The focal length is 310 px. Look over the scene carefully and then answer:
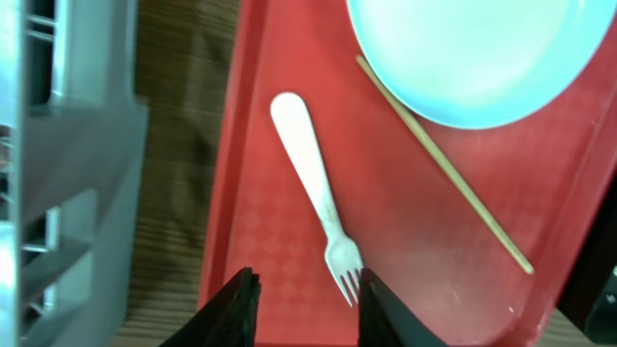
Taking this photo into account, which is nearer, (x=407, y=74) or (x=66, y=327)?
(x=66, y=327)

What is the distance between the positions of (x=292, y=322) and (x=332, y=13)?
222 millimetres

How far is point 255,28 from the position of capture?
185mm

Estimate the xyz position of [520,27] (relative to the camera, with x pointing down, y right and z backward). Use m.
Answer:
(-0.102, 0.146, -0.214)

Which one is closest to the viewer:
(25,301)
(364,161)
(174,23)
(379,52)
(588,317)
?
(25,301)

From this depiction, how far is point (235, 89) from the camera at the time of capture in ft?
0.598

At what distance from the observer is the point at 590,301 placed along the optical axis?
24.9 cm

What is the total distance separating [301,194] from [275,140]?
42mm

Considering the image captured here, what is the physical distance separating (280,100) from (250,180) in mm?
56

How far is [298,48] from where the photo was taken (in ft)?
0.636

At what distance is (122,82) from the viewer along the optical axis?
0.484 ft

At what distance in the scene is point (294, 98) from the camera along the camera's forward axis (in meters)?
0.198

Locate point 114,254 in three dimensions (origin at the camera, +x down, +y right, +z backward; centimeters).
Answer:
(4.6, -11.0, -17.6)

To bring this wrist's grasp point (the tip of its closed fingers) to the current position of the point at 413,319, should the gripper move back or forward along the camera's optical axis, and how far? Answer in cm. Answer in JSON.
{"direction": "back", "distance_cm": 3.1}

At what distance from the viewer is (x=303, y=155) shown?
0.207m

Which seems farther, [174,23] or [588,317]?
[588,317]

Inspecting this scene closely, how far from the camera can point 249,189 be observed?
21.0cm

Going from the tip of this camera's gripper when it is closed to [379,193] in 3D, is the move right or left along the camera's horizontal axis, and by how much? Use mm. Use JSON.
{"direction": "right", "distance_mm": 52}

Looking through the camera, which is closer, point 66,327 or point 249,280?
point 249,280

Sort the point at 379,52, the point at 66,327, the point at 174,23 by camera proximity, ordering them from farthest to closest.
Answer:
the point at 379,52
the point at 174,23
the point at 66,327

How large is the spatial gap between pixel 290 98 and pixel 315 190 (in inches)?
2.48

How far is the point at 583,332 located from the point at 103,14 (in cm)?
38.4

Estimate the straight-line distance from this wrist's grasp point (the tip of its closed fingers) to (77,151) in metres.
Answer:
0.101

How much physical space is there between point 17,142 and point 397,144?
199 mm

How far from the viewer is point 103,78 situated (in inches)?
5.16

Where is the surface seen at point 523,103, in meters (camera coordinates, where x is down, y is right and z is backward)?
(-0.049, 0.148, -0.213)

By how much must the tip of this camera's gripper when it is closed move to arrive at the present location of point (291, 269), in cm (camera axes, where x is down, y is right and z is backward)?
(3.6, -1.2, -13.6)
